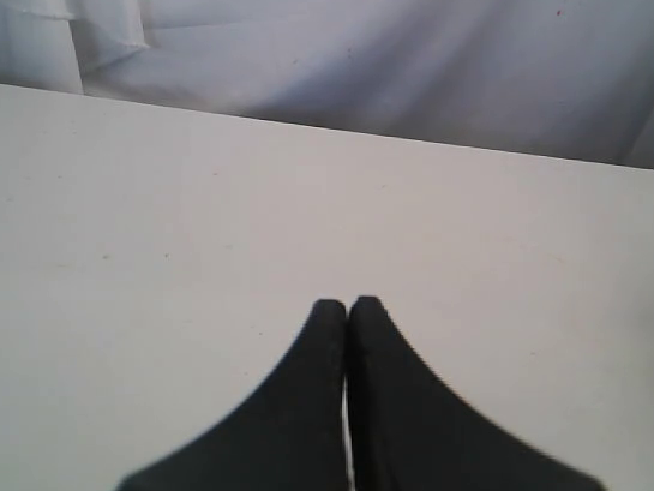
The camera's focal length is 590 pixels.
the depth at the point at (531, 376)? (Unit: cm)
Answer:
approximately 39 cm
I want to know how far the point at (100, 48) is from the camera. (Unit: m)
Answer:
approximately 0.79 m
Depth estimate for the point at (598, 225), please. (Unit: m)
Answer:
approximately 0.57 m
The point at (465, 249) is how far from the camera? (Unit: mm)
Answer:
approximately 505 mm
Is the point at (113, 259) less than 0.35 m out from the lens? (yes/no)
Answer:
no
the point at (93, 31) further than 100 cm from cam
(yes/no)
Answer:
no
